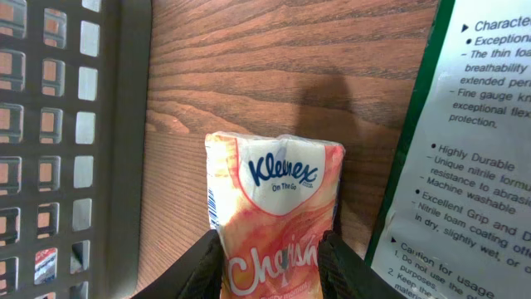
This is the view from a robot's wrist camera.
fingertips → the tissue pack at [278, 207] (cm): 2.0
